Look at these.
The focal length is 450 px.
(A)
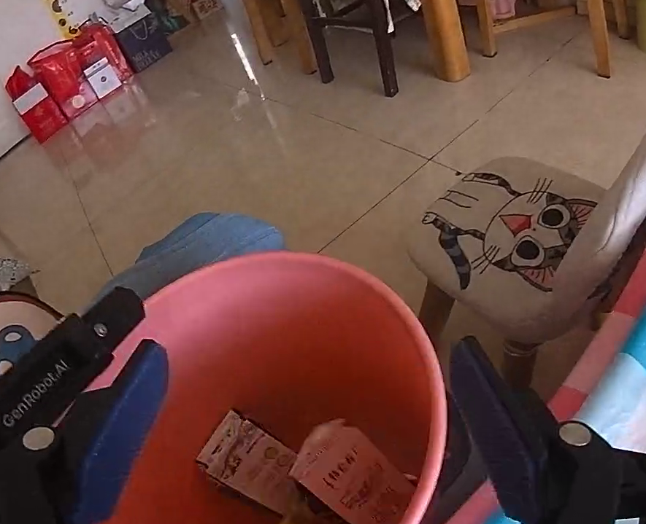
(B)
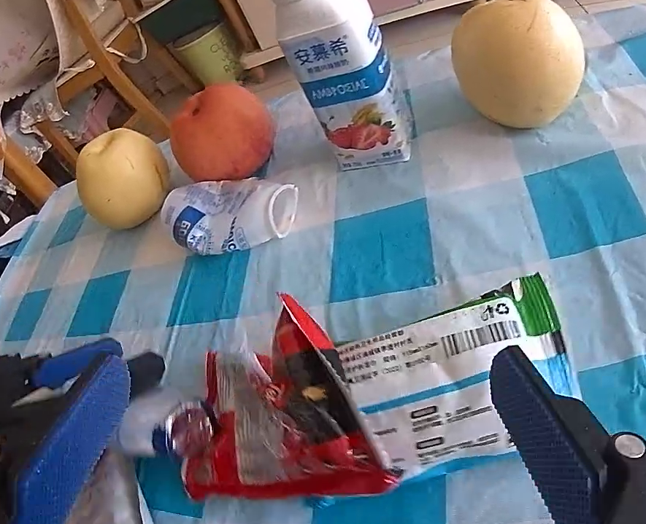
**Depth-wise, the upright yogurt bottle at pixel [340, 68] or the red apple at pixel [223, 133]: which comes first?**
upright yogurt bottle

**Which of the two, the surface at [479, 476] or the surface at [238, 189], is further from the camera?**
surface at [238, 189]

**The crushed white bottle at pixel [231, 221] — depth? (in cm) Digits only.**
27.6

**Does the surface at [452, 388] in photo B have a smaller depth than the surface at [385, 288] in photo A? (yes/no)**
yes

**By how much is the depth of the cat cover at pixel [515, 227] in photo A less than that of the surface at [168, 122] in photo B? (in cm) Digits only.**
87.5

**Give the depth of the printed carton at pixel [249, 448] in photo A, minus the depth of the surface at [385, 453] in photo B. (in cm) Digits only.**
17.1

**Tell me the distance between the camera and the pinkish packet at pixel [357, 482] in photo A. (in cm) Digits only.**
27.8

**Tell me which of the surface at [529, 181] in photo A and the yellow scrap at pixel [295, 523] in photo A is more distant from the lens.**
surface at [529, 181] in photo A

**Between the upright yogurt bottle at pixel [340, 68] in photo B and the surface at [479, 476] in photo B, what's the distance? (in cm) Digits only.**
20.6

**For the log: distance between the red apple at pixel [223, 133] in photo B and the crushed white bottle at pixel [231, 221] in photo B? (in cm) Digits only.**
6.5

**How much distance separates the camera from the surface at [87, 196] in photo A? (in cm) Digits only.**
159.0

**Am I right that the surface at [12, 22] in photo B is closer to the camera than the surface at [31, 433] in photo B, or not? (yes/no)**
no

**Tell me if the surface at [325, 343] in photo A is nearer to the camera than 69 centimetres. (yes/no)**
yes

